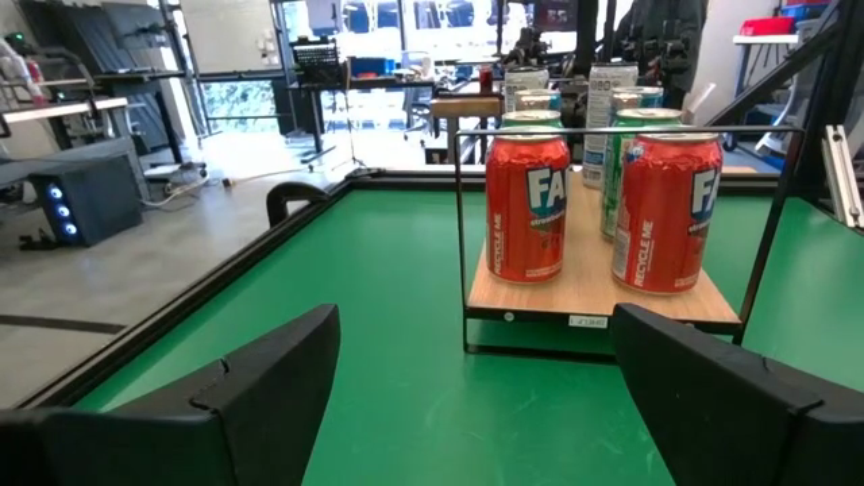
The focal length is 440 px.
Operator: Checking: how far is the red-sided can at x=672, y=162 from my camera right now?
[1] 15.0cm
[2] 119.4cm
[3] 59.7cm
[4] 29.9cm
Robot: 4
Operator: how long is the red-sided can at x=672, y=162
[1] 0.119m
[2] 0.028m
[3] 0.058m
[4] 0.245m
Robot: 1
